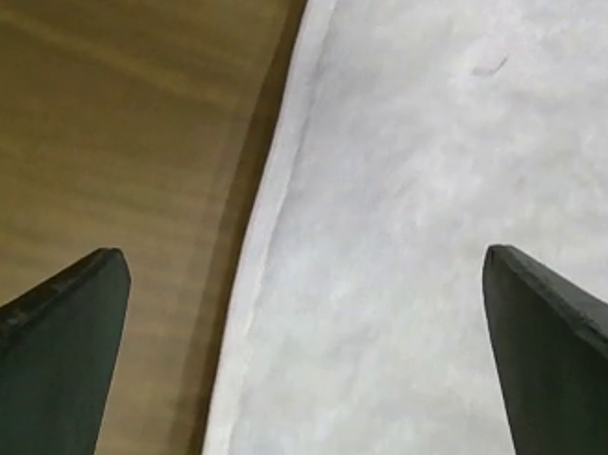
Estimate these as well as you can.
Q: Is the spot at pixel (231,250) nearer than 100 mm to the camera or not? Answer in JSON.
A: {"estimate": false}
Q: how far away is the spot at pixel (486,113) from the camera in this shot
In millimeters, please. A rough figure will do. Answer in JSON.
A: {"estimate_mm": 237}
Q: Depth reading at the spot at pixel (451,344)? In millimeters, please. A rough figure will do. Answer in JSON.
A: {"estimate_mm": 256}
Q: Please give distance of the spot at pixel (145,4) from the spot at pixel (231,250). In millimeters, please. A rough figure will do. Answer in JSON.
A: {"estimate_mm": 83}
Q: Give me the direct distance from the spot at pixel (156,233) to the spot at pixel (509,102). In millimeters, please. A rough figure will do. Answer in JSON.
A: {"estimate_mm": 124}
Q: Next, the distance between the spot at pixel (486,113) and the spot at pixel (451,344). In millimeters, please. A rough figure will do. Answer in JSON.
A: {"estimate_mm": 81}
